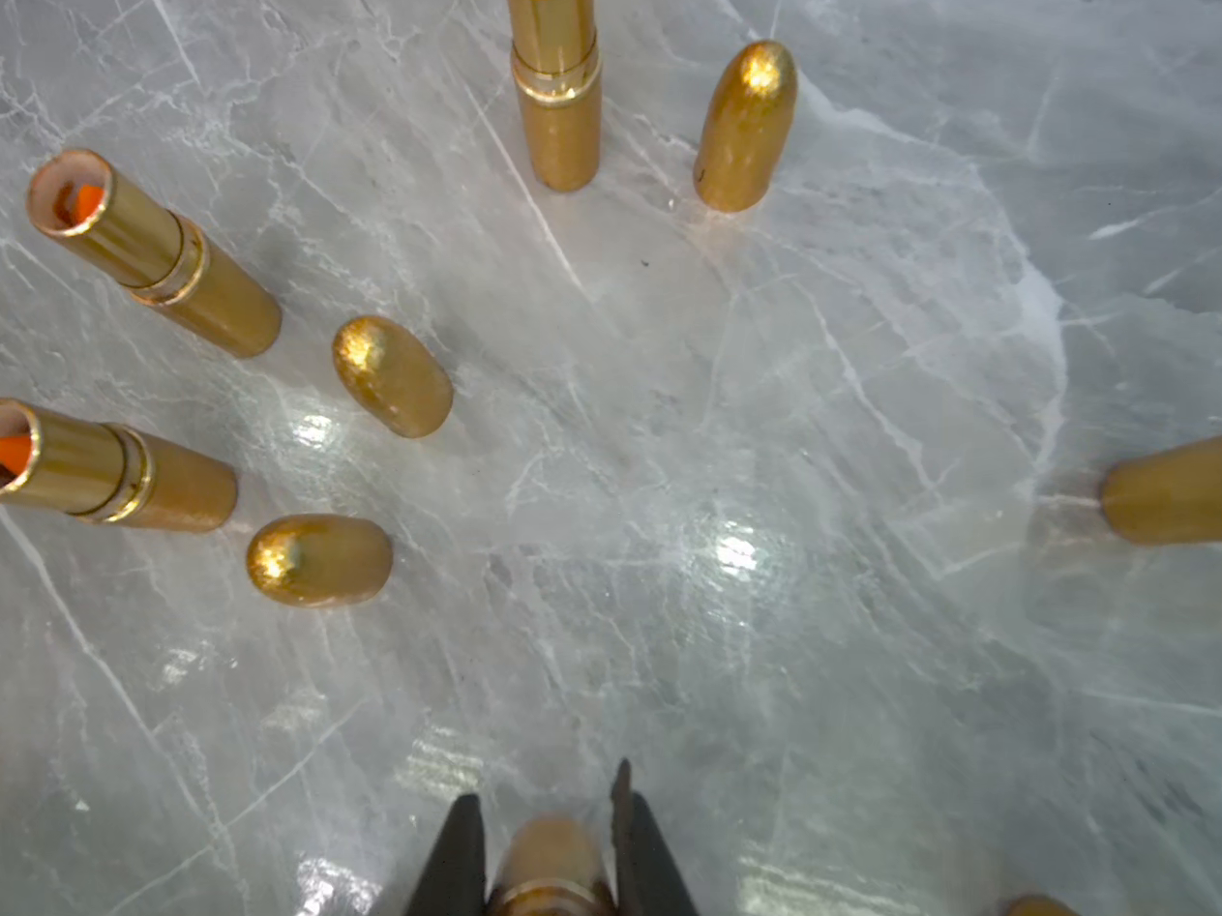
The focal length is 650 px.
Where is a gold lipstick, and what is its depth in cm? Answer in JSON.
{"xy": [90, 211], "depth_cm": 11.6}
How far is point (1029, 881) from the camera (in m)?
0.14
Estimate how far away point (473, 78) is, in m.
0.18
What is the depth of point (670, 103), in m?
0.17
